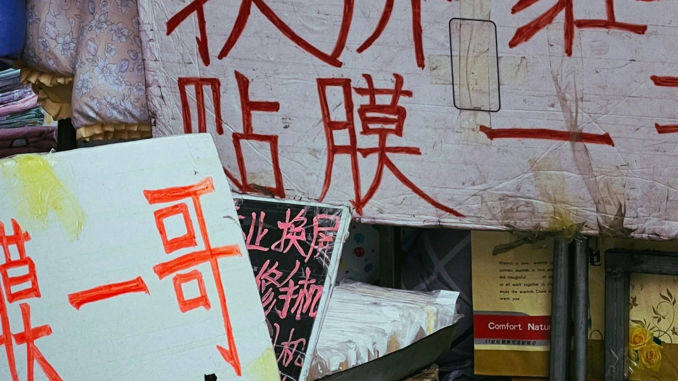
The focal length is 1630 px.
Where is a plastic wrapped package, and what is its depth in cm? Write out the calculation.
Position in the image: (375, 324)
Edges: (316, 347), (457, 295)
Size in pixels = sqrt((457 - 316)^2 + (347 - 295)^2) = 150 px
Real size ≈ 25.0 cm
Depth = focal length * real size / size in pixels = 1630 * 25.0 / 150 = 271.7 cm
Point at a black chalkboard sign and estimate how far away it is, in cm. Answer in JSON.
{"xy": [293, 275], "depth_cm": 252.8}
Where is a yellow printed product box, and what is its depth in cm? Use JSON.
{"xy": [529, 309], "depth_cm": 326.5}
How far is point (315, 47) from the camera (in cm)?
290.5
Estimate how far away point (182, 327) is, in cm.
211.3
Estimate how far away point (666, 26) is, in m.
2.75
